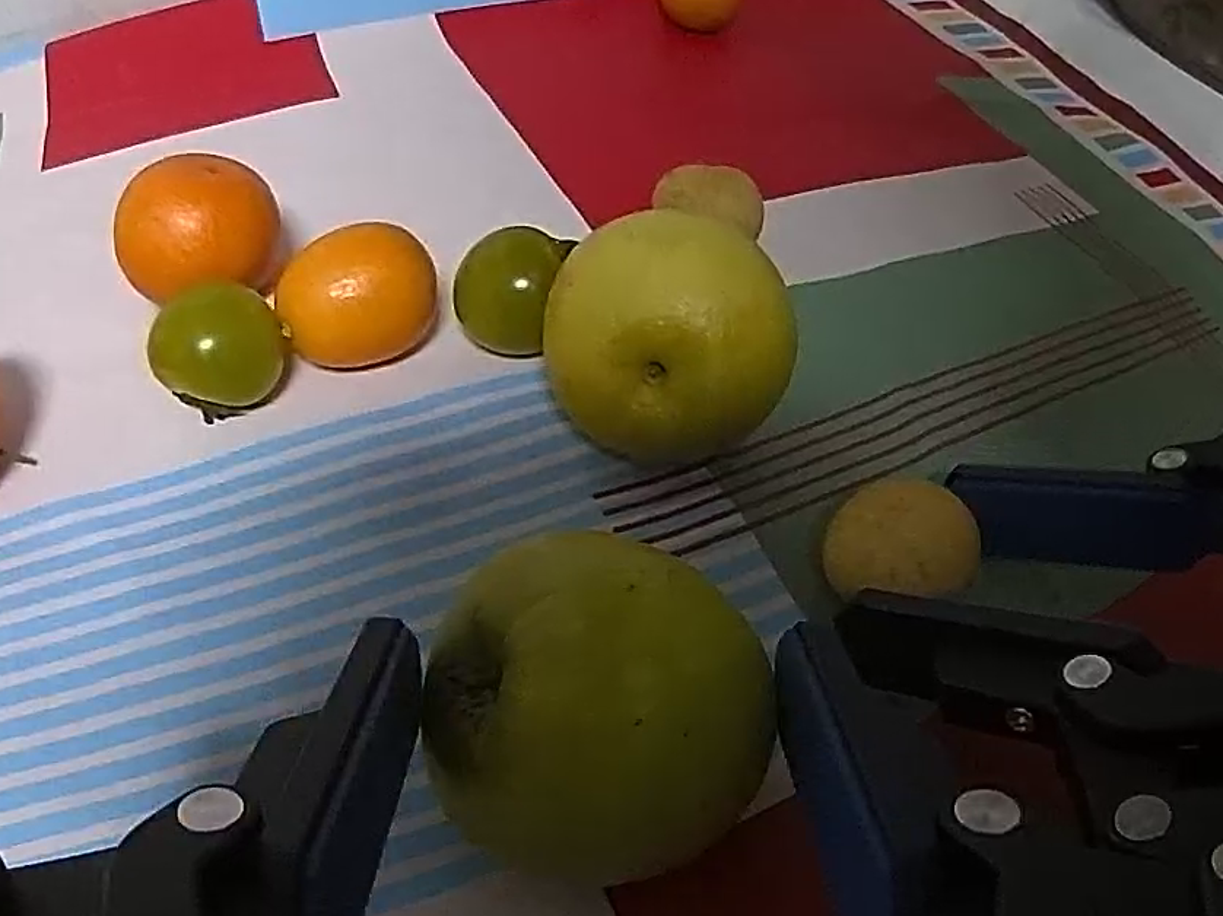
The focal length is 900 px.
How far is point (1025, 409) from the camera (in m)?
0.202
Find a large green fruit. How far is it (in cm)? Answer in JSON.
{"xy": [594, 696], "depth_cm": 9.9}
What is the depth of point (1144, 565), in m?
0.142
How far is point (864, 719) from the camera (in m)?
0.093
